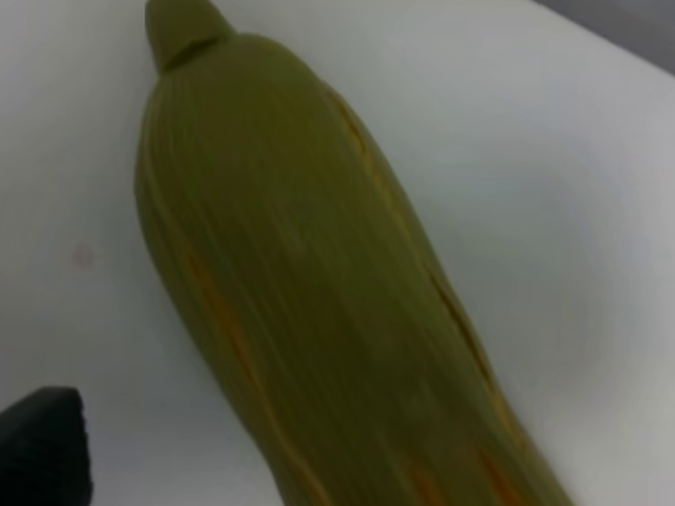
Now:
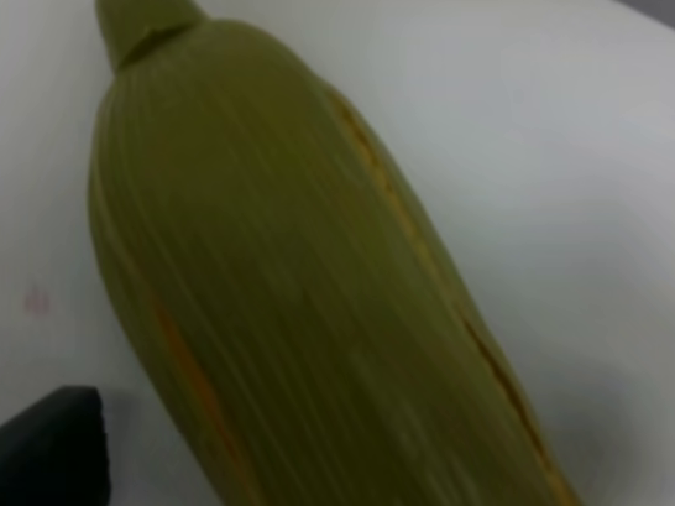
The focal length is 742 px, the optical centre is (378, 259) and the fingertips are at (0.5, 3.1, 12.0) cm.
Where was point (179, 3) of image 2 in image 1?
[213, 19]
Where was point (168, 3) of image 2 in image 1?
[205, 20]
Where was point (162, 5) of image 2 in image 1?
[200, 21]
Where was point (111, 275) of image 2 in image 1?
[155, 236]
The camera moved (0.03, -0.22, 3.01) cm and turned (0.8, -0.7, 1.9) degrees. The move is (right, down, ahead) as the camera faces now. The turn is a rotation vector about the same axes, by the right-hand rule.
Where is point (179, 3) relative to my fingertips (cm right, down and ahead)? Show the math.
Match in image 1: (213, 19)
Lens distortion: small
Without the rotation = (213, 19) rotated by (-0.8, 0.7, -1.9) degrees = (216, 36)
Disparity in x = 216 - 179 = 37 px
Pixels from centre = 216 - 378 = -162 px
Depth = (focal length · move right - pixels from centre · move ahead) / disparity = (742 · 0.03 - (-162) · 3.01) / 37 = (22.26 - (-487.62)) / 37 = 509.88 / 37 = 13.8 cm
Right of the camera = (x - centre x) · depth / focal length = (179 - 378) · 13.8 / 742 = -3.7 cm
Down from the camera = (y - centre y) · depth / focal length = (3 - 259) · 13.8 / 742 = -4.8 cm
Offset = (right, down, depth) - fingertips = (-3.7, -4.8, 13.8) - (0.5, 3.1, 12.0) = (-4.2, -7.9, 1.8) cm
Between the fingers? no
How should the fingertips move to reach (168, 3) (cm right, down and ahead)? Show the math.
Match in image 1: (205, 20)
Lens distortion: small
Without the rotation = (205, 20) rotated by (-0.8, 0.7, -1.9) degrees = (208, 38)
Disparity in x = 208 - 168 = 40 px
Pixels from centre = 208 - 378 = -170 px
Depth = (focal length · move right - pixels from centre · move ahead) / disparity = (742 · 0.03 - (-170) · 3.01) / 40 = (22.26 - (-511.7)) / 40 = 533.96 / 40 = 13.3 cm
Right of the camera = (x - centre x) · depth / focal length = (168 - 378) · 13.3 / 742 = -3.8 cm
Down from the camera = (y - centre y) · depth / focal length = (3 - 259) · 13.3 / 742 = -4.6 cm
Offset = (right, down, depth) - fingertips = (-3.8, -4.6, 13.3) - (0.5, 3.1, 12.0) = (-4.3, -7.7, 1.3) cm
Between the fingers? no
